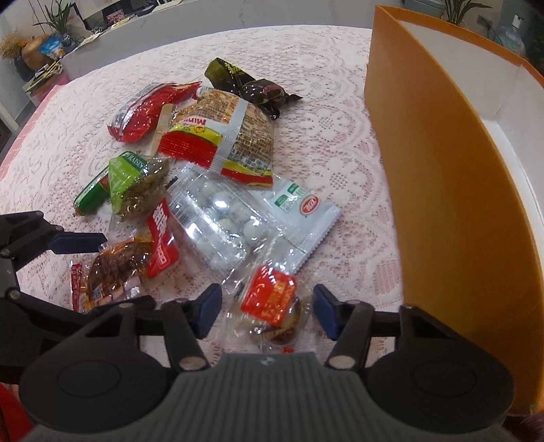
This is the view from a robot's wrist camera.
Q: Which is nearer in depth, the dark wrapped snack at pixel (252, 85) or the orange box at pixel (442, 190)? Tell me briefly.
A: The orange box.
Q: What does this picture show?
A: A black gripper is reaching toward a group of small wrapped items and clear packets on a patterned cloth, next to an open box.
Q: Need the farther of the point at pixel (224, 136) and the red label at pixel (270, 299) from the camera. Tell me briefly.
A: The point at pixel (224, 136) is the more distant one.
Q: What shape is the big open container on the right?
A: It is a box with straight sides and an open top.
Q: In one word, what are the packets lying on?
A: Tablecloth
